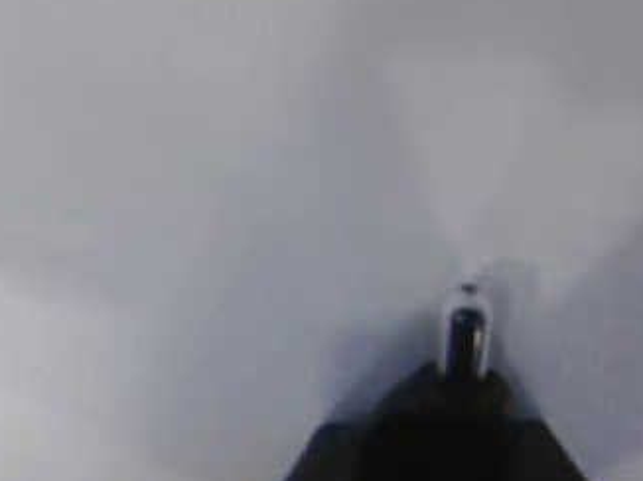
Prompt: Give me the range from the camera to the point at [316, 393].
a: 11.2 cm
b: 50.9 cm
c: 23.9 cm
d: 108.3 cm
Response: a

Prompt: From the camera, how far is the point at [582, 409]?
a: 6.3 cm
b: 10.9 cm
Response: b

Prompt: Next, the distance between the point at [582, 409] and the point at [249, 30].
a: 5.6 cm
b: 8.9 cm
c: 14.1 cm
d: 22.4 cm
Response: a

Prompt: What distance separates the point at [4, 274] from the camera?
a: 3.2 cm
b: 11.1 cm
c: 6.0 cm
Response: b

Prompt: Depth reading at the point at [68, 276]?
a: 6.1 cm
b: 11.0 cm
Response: b

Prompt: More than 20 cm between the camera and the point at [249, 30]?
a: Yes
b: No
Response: b

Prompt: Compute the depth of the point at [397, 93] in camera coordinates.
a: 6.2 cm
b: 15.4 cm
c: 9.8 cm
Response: c

